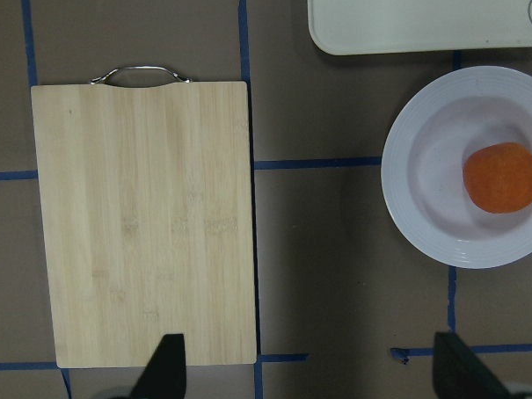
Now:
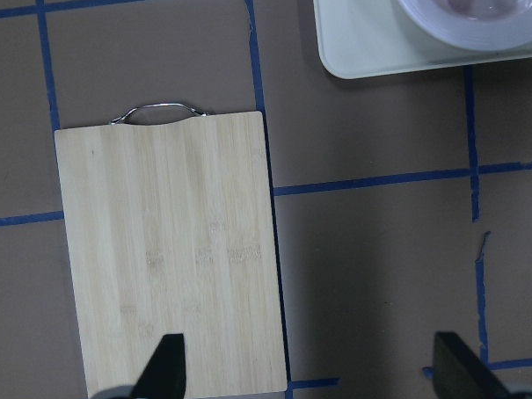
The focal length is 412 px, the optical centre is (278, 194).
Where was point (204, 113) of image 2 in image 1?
[187, 80]
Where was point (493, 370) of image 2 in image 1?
hidden
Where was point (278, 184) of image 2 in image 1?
[258, 158]
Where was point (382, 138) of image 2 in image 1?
[367, 118]
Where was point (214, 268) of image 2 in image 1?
[189, 238]
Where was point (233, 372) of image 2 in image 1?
[203, 342]
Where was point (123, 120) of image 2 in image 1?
[103, 81]
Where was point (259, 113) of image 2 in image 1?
[244, 84]
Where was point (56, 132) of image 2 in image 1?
[33, 88]
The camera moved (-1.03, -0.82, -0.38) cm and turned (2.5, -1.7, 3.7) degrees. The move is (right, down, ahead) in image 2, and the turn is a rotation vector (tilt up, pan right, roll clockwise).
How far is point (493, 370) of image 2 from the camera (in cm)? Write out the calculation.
Match in image 1: hidden, so can't triangulate
Depth ≈ 51.2 cm
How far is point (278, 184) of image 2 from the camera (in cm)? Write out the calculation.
Match in image 1: (258, 158)
Lens distortion: small
Corrected for the turn = (258, 158) rotated by (-2.5, 1.7, -3.7) degrees = (269, 177)
Shift in x = 269 − 278 = -9 px, too small to triangulate
Depth ≈ 48.5 cm
